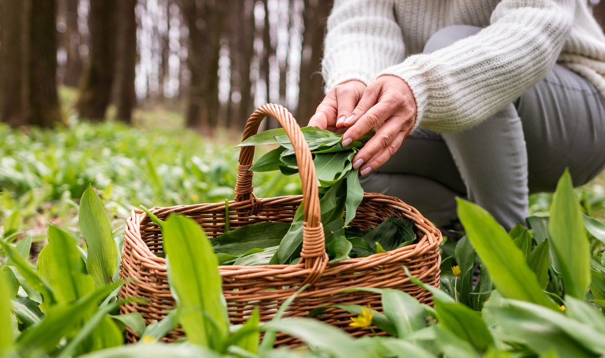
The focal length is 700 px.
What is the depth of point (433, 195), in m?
1.487
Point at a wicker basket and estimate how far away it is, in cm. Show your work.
Position in the image: (282, 276)
Edges: (123, 252), (437, 246)
Span in the image = sqrt((437 - 123)^2 + (252 - 246)^2) = 314 px
Physical span ≈ 39.0 cm
Distance from the camera = focal length * physical span / span in the image = 700 * 39.0 / 314 = 86.9 cm
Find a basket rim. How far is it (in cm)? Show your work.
Position in the image: (287, 270)
Edges: (124, 243), (441, 240)
Span in the image = sqrt((441 - 124)^2 + (243 - 240)^2) = 317 px
Physical span ≈ 39.7 cm
Distance from the camera = focal length * physical span / span in the image = 700 * 39.7 / 317 = 87.7 cm
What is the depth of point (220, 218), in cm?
114.1
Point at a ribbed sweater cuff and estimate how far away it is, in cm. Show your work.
Position in the image: (413, 84)
Edges: (400, 63), (421, 121)
Span in the image = sqrt((421 - 400)^2 + (121 - 63)^2) = 62 px
Physical span ≈ 8.9 cm
Distance from the camera = focal length * physical span / span in the image = 700 * 8.9 / 62 = 100.5 cm
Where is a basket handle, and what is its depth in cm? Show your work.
Position in the image: (306, 177)
Edges: (259, 107), (322, 271)
Span in the image = sqrt((322 - 259)^2 + (271 - 107)^2) = 176 px
Physical span ≈ 21.4 cm
Distance from the camera = focal length * physical span / span in the image = 700 * 21.4 / 176 = 85.1 cm
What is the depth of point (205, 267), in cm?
77.2
